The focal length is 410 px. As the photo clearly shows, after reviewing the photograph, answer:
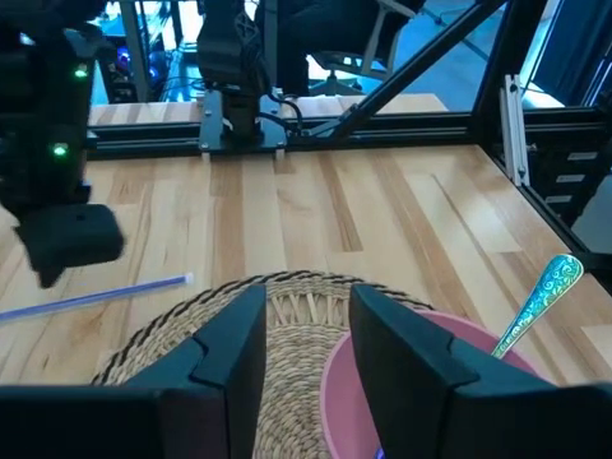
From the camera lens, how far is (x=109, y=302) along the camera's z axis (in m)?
0.400

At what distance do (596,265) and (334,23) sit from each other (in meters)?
1.912

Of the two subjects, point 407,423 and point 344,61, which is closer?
point 407,423

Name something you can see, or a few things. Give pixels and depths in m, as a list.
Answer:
- teal patterned spoon (537, 300): 0.297 m
- mat (290, 344): 0.371 m

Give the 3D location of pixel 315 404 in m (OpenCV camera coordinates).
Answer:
(0.007, 0.141, 0.330)

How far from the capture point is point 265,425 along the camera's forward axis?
12.45 inches

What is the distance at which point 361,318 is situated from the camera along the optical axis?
0.318ft

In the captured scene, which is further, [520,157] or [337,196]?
[520,157]

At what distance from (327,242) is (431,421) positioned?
1.365ft

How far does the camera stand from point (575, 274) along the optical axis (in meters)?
0.295

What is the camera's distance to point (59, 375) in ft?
1.111

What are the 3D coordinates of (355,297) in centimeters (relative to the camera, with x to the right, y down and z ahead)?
(1.2, 1.7, 10.2)

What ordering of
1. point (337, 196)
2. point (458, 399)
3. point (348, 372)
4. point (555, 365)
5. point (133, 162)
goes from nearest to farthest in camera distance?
point (458, 399)
point (348, 372)
point (555, 365)
point (337, 196)
point (133, 162)

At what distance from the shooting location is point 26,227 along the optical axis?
0.288m

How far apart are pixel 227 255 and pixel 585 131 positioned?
23.25 inches

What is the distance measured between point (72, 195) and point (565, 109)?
0.760m

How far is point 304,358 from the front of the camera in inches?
14.23

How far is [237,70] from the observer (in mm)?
515
